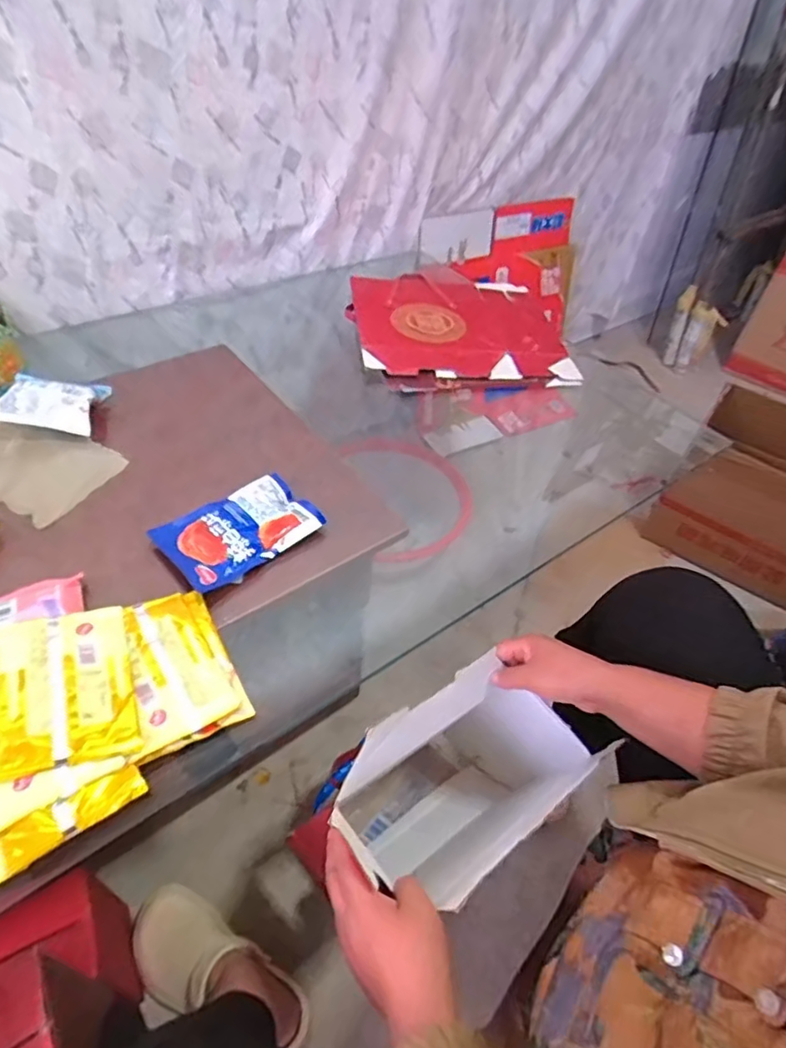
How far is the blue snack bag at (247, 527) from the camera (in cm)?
67.7
